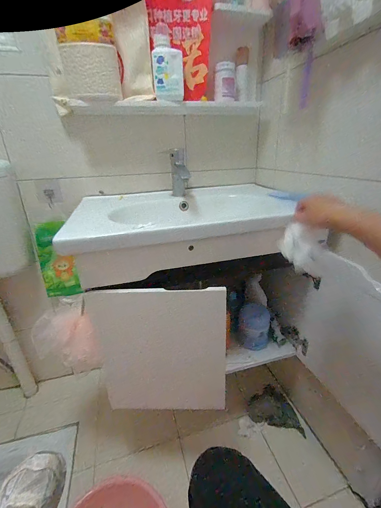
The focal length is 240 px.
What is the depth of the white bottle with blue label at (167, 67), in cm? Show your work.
Edge pixels: (165, 24), (169, 101)
True size: about 22.2 cm
Apparent size = sqrt((169 - 165)^2 + (101 - 24)^2) = 77 px
Depth = focal length * true size / apparent size = 240 * 22.2 / 77 = 69.2 cm
